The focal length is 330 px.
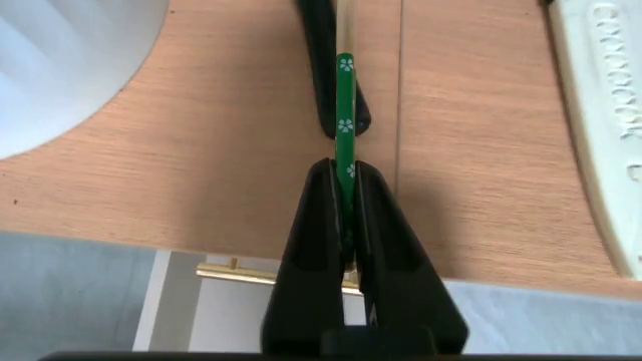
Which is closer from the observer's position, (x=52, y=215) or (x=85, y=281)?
(x=52, y=215)

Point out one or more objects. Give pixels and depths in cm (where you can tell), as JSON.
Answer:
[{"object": "green chopstick", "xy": [345, 95]}, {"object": "dark handle", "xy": [320, 60], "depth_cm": 14.7}]

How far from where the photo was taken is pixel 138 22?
0.152 m

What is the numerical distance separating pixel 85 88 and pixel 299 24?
0.099 meters

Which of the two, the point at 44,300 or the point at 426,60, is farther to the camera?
the point at 44,300

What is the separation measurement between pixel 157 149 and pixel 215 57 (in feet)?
0.161

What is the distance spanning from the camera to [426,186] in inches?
5.11

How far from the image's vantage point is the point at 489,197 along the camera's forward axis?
0.129 m

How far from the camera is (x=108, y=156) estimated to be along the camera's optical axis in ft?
0.435

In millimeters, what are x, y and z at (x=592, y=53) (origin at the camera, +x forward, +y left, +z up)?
(143, -119, 55)

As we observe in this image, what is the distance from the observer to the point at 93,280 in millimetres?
834

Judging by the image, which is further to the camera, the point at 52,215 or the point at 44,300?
the point at 44,300

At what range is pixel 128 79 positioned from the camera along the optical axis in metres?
0.143

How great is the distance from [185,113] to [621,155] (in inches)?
7.06

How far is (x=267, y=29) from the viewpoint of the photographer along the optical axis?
15.5 centimetres

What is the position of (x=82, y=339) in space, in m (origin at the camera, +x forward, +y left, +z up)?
(0.797, 0.576, -0.390)

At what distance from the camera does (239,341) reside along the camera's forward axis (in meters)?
0.497

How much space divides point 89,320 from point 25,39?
91.1cm
